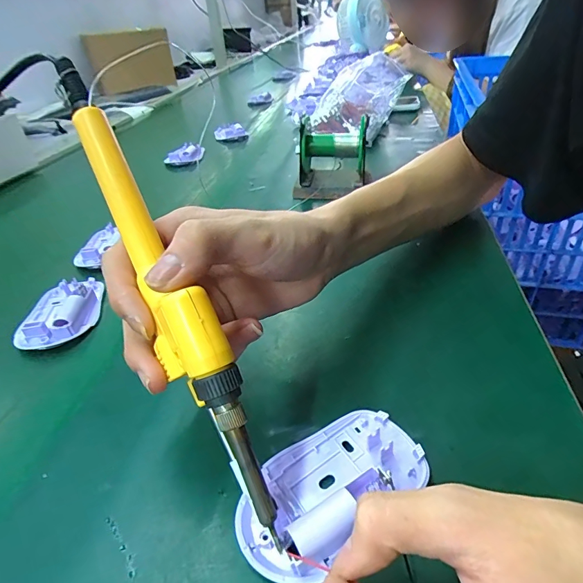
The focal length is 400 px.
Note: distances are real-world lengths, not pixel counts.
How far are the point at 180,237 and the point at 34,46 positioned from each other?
1.147 m

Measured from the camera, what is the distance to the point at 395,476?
0.665 feet

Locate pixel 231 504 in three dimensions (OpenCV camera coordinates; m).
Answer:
(-0.030, 0.107, 0.201)

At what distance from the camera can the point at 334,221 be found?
241 mm

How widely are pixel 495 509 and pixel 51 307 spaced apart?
0.354m

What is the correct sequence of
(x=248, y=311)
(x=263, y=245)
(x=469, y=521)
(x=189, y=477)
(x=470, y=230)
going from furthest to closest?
1. (x=470, y=230)
2. (x=248, y=311)
3. (x=189, y=477)
4. (x=263, y=245)
5. (x=469, y=521)

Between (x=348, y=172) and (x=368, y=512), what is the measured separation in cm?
46.0

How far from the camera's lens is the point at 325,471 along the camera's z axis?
0.685 ft

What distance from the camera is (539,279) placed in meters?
0.654

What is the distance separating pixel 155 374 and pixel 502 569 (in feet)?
0.477

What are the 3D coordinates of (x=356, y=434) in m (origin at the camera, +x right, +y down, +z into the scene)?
(0.036, 0.079, 0.223)

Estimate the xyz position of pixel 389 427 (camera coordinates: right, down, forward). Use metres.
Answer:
(0.054, 0.075, 0.221)

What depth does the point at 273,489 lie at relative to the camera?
20.3 centimetres

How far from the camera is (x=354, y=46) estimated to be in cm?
136.5

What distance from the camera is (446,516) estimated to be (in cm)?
14.3

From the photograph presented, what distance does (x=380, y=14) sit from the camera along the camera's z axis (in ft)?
4.484

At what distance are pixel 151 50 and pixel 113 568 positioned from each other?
4.452 feet

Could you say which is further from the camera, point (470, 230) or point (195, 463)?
point (470, 230)

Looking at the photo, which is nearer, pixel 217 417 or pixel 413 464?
pixel 217 417

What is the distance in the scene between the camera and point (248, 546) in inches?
7.08

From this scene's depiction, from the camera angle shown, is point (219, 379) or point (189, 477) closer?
point (219, 379)

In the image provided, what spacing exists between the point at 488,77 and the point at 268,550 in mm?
974

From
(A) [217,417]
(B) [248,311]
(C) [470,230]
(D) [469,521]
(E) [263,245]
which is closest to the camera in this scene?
(D) [469,521]
